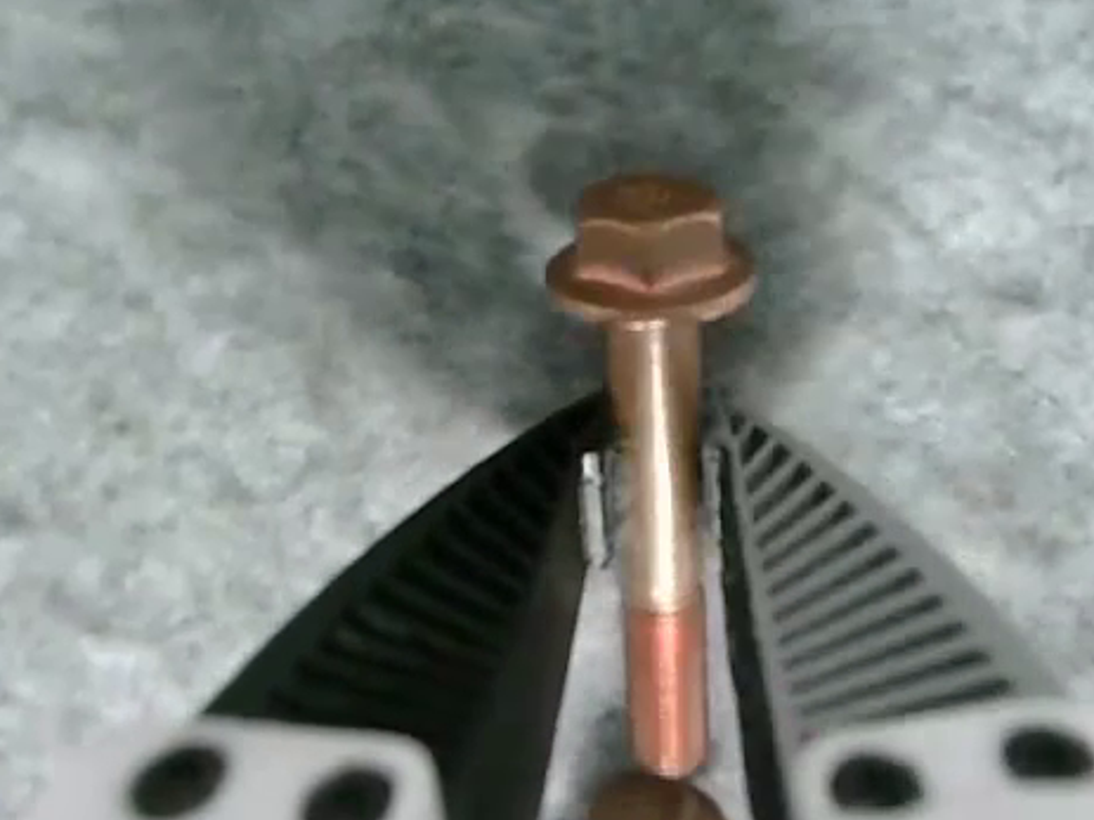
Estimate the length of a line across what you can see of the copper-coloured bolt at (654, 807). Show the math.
Actual size ≈ 1.6 cm
Edges: (591, 807), (717, 807)
Size in the image = 717 - 591 = 126 px
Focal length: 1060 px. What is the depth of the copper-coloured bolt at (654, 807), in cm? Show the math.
Depth = focal length × actual size / size in the image = 1060 × 1.6 / 126 = 13.5 cm
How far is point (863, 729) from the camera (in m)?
0.073
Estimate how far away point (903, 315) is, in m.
0.115
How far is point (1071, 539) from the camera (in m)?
0.126
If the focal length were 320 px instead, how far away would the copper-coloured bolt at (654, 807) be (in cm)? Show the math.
Depth = focal length × actual size / size in the image = 320 × 1.6 / 126 = 4.1 cm
